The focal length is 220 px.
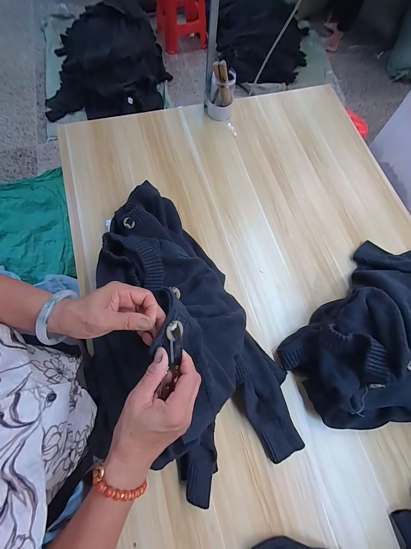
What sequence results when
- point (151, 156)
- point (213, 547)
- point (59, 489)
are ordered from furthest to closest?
point (151, 156) > point (213, 547) > point (59, 489)

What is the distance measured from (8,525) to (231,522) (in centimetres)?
43.4

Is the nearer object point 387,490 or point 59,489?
point 59,489

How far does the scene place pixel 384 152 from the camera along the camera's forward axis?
1.343 meters

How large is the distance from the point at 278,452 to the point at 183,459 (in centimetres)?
20.1

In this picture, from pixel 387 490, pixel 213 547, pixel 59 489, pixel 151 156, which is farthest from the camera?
pixel 151 156

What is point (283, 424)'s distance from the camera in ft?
1.616

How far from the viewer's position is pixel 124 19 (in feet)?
5.421

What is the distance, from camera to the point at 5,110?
1.493 metres

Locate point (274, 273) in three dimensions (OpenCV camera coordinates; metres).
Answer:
(0.191, -0.002, 0.618)

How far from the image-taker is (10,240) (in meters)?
1.287

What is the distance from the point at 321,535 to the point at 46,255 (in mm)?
1585

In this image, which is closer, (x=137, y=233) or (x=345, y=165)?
(x=137, y=233)

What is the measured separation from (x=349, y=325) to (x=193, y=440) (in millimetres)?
380

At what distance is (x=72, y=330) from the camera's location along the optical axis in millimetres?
261

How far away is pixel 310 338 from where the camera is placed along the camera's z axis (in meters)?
0.519

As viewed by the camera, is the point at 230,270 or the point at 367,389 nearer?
the point at 367,389

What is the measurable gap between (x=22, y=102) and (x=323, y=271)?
85.75 inches

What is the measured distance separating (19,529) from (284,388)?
0.474 m

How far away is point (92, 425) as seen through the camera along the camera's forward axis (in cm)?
39.9

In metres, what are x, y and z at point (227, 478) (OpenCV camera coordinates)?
(0.046, 0.422, 0.462)

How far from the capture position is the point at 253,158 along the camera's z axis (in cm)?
75.3

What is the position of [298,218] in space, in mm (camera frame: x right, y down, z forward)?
(295, -179, 708)
